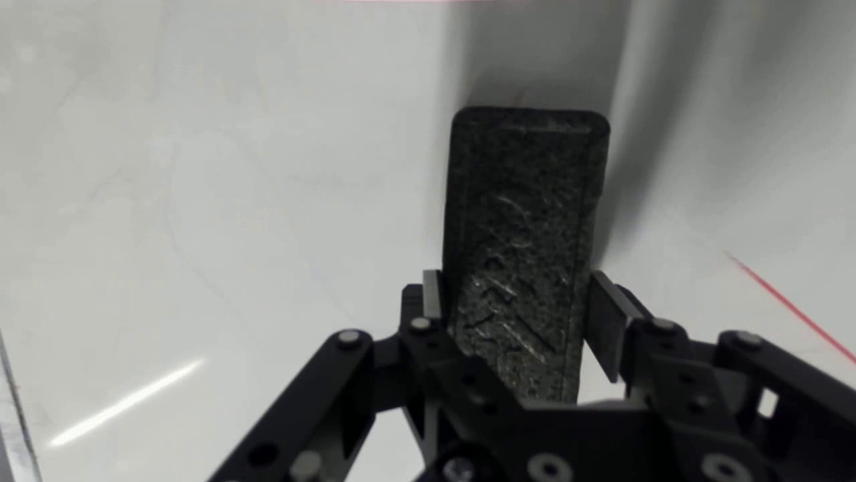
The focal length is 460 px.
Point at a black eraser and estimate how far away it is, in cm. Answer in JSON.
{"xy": [525, 201], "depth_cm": 15.2}
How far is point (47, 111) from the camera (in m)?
0.229
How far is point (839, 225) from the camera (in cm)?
17.3
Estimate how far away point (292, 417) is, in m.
0.091
